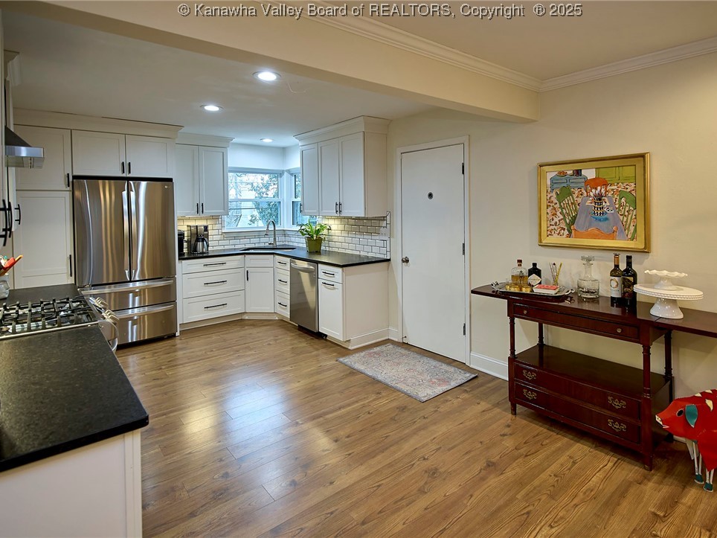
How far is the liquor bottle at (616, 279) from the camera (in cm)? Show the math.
Opposite edges: (615, 253), (615, 307)
True size ≈ 33.5 cm
Size in the image = 307 − 253 = 54 px
Focal length ≈ 380 px
Depth = focal length × true size / size in the image = 380 × 33.5 / 54 = 235.7 cm
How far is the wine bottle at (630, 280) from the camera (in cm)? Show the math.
Opposite edges: (630, 255), (630, 312)
True size ≈ 34.7 cm
Size in the image = 312 − 255 = 57 px
Depth = focal length × true size / size in the image = 380 × 34.7 / 57 = 231.3 cm
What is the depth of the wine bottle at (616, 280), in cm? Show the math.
Opposite edges: (616, 252), (615, 307)
True size ≈ 33.7 cm
Size in the image = √((616 − 615)² + (307 − 252)²) = 55 px
Depth = focal length × true size / size in the image = 380 × 33.7 / 55 = 232.8 cm
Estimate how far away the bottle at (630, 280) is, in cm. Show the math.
Opposite edges: (629, 254), (629, 311)
True size ≈ 34.4 cm
Size in the image = 311 − 254 = 57 px
Depth = focal length × true size / size in the image = 380 × 34.4 / 57 = 229.3 cm
